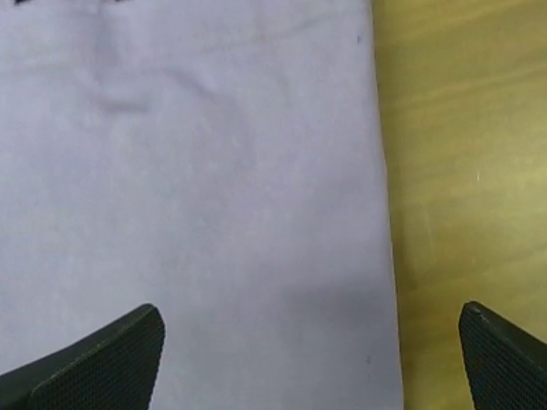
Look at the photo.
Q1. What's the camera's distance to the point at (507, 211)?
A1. Approximately 19.9 centimetres

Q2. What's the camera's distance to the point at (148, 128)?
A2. Approximately 23.9 centimetres

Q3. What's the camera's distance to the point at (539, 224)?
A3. Approximately 19.5 centimetres

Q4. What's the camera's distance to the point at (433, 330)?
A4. Approximately 20.6 centimetres

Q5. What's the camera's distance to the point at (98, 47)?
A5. Approximately 25.4 centimetres

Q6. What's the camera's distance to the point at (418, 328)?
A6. Approximately 20.8 centimetres

